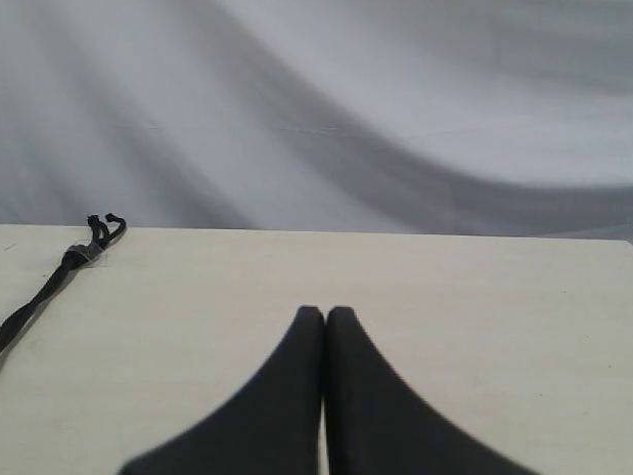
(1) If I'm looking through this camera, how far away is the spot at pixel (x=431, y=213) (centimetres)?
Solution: roughly 92.3 cm
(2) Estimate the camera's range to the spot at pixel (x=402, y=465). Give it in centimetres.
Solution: roughly 5.9 cm
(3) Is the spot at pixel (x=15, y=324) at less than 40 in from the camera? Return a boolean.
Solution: true
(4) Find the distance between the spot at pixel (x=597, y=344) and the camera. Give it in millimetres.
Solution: roughly 499 mm
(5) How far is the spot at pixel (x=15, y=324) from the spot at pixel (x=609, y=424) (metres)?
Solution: roughly 0.530 m
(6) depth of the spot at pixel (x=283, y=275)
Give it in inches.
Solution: roughly 23.9 in
